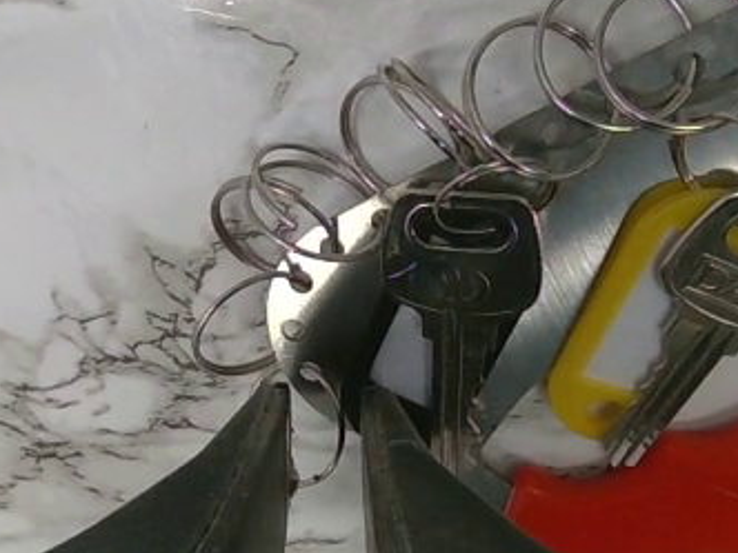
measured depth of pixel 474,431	15.0 centimeters
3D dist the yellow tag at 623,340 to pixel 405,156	4.5 centimeters
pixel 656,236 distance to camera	12.7 centimeters
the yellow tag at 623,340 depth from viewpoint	13.7 centimeters
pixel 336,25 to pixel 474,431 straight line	7.1 centimeters
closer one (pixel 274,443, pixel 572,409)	pixel 274,443
